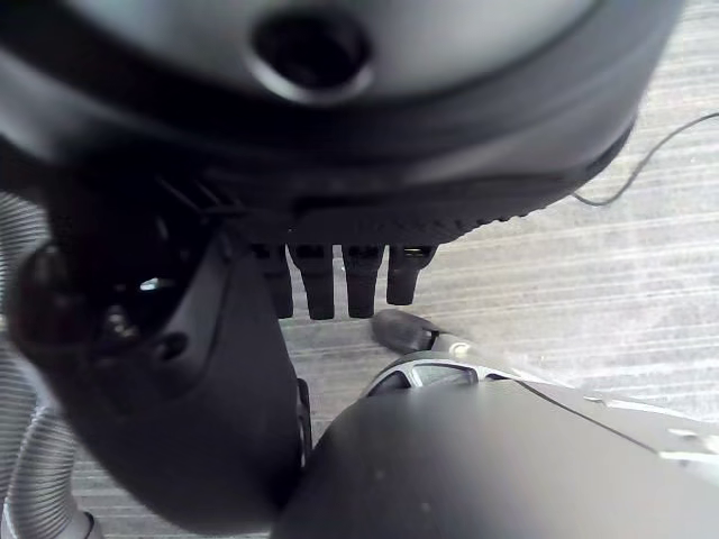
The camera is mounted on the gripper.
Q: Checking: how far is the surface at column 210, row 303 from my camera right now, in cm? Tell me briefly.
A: The surface at column 210, row 303 lies at roughly 5.5 cm from the camera.
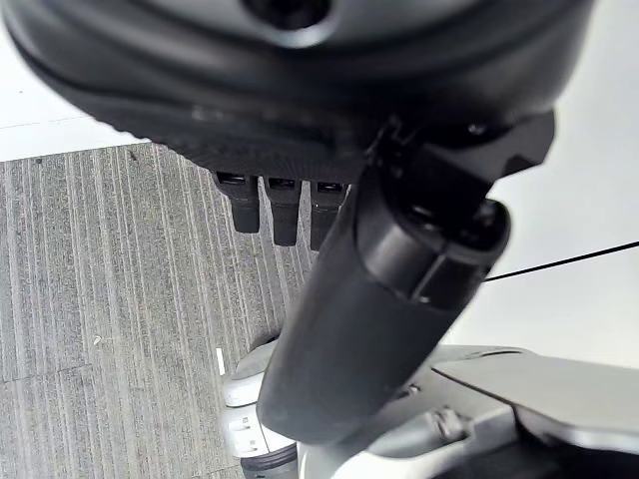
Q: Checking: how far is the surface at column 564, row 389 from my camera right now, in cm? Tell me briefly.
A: The surface at column 564, row 389 lies at roughly 7.4 cm from the camera.
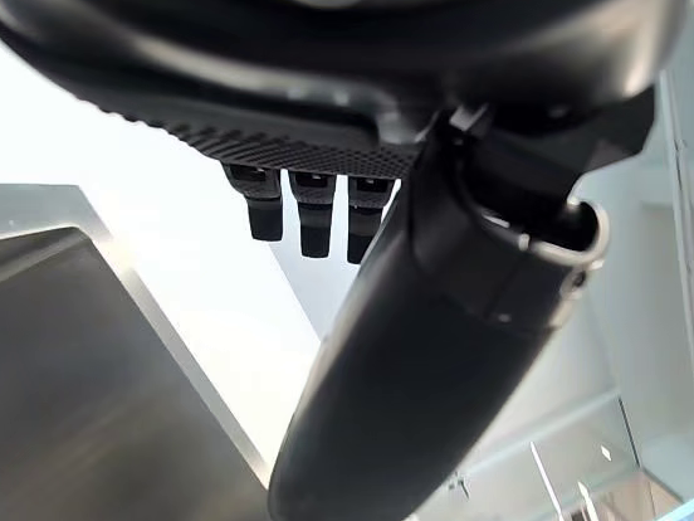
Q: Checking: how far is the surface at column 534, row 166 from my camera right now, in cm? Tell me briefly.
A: The surface at column 534, row 166 lies at roughly 5.3 cm from the camera.
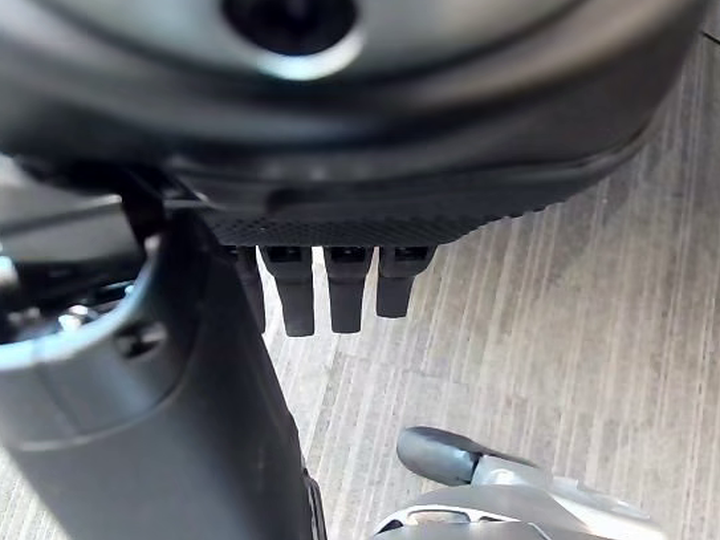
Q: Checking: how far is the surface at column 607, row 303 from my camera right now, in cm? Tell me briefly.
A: The surface at column 607, row 303 lies at roughly 60.6 cm from the camera.
